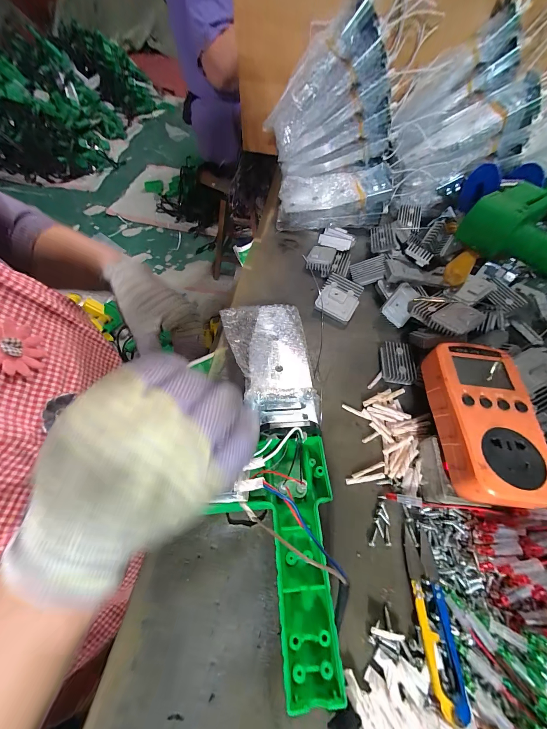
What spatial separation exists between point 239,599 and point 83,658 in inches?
7.28

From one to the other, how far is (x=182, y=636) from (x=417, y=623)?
6.42 inches

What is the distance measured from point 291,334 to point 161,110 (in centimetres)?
252.5

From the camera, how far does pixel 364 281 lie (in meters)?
0.36

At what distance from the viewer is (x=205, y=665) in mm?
177

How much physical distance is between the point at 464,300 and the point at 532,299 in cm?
7.2

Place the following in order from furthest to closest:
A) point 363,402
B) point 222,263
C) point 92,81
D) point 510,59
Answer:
point 92,81
point 222,263
point 510,59
point 363,402

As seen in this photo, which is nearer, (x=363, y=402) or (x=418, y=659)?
(x=418, y=659)

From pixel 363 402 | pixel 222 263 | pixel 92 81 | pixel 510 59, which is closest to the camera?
pixel 363 402

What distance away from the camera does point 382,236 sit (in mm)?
388

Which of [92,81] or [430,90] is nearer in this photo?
[430,90]

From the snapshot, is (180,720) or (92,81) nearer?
(180,720)

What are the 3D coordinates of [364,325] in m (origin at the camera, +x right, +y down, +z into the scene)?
(0.111, -0.047, 0.327)

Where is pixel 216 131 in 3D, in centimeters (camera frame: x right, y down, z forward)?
(-16.1, -66.5, 76.7)

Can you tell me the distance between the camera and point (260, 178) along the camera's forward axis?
2.361 ft

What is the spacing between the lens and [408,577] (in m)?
0.20

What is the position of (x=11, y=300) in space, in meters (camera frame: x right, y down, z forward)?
(-0.181, -0.045, 0.186)

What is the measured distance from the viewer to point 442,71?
0.36 metres

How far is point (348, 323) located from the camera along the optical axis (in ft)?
1.05

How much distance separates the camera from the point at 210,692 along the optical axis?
171 millimetres

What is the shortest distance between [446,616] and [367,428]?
0.14 meters

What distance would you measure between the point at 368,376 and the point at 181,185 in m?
1.84

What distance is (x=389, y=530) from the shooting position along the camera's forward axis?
0.22m
